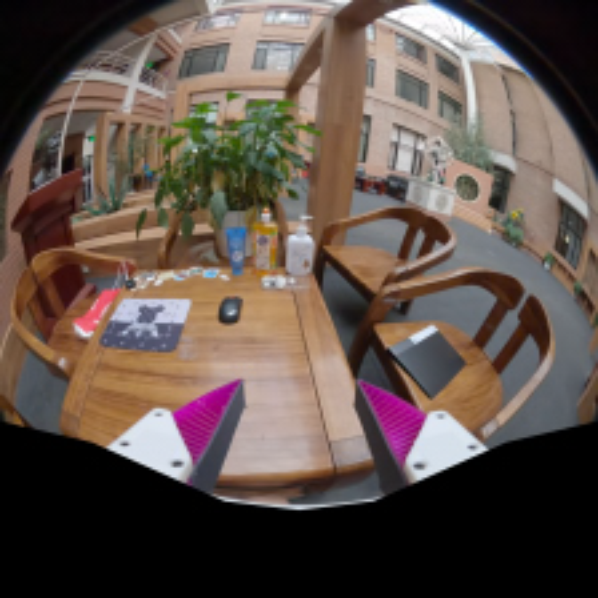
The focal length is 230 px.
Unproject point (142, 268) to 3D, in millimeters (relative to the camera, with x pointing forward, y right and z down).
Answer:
(1698, -1370, -263)

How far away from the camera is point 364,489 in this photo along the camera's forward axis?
743mm

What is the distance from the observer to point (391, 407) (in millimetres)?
117

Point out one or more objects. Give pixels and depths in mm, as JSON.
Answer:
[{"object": "potted plant", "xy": [236, 161], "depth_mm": 1000}, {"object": "dark mouse mat", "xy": [148, 324], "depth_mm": 519}, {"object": "wooden table", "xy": [270, 383], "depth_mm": 438}, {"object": "dark notebook", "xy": [428, 361], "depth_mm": 706}, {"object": "small dark mouse", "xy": [230, 311], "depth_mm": 569}]

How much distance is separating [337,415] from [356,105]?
1890 millimetres

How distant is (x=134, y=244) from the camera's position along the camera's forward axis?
1.56 meters

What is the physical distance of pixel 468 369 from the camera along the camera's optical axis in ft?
2.30

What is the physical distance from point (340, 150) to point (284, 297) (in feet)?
4.57

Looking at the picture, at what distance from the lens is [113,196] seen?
2.05 meters

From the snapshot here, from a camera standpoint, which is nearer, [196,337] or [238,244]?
[196,337]

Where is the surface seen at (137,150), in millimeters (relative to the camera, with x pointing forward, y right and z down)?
(3977, -4263, -3883)

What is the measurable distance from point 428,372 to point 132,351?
871 millimetres

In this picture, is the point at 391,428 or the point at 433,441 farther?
the point at 391,428

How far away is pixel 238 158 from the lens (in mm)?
993

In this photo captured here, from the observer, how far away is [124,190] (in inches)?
90.00

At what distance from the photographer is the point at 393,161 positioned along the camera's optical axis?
21.424 feet

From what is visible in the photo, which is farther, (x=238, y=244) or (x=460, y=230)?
(x=460, y=230)

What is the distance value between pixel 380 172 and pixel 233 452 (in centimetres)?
830.1
